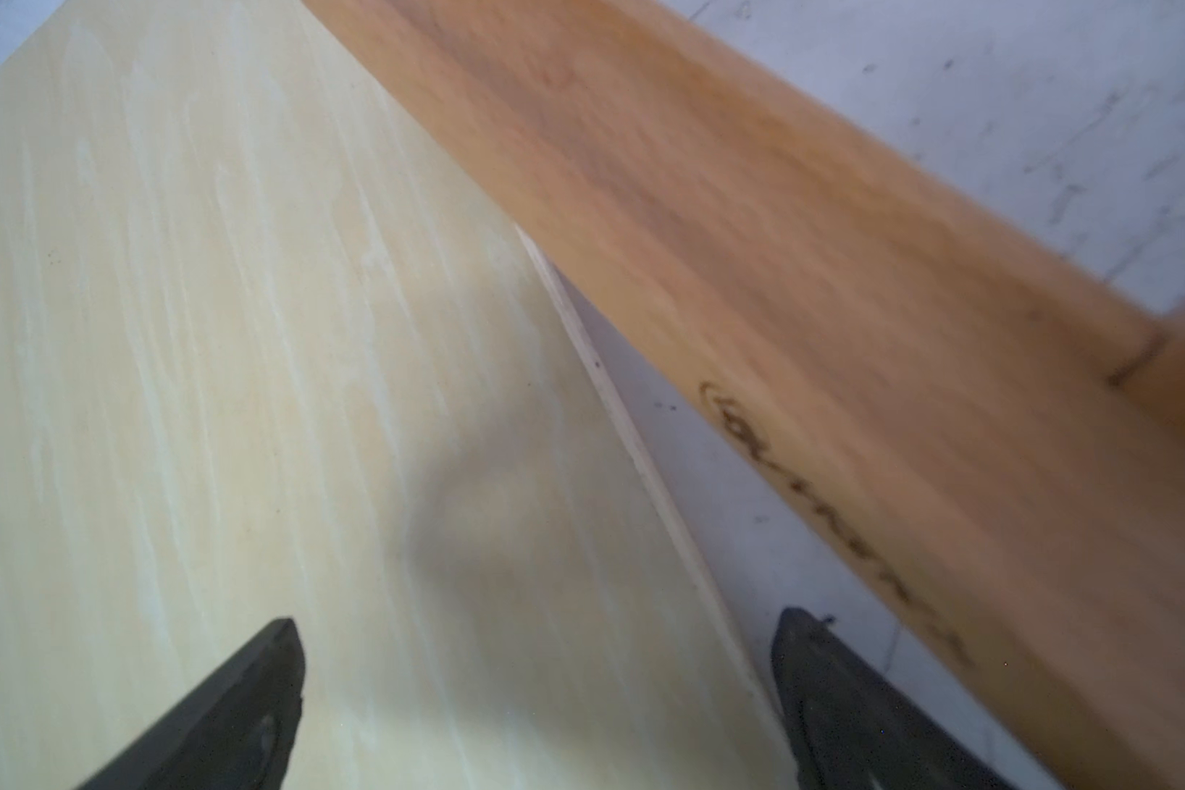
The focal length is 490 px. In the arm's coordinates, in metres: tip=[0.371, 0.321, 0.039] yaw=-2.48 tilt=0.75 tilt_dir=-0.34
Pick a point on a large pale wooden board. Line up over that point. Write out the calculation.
Large pale wooden board: at (226, 396)
Going straight down, the gripper lands at: (567, 615)
Offset right in the picture: about -0.109 m
Offset up in the picture: about 0.049 m
Picture right, in the arm's axes = (cos(yaw), sin(yaw)) = (cos(-2.48), sin(-2.48)) = (-0.789, -0.614)
Picture up, in the arm's axes = (-sin(yaw), cos(yaw)) = (0.614, -0.789)
Move = offset right * picture right + offset up * picture up = -0.109 * (-0.789, -0.614) + 0.049 * (0.614, -0.789) = (0.116, 0.028) m
New position = tip + move = (0.371, 0.321) + (0.116, 0.028) = (0.487, 0.349) m
Length of the move = sqrt(0.116^2 + 0.028^2) = 0.119 m
Lined up to begin with (within 0.02 m)? 0.119 >= 0.02, so no
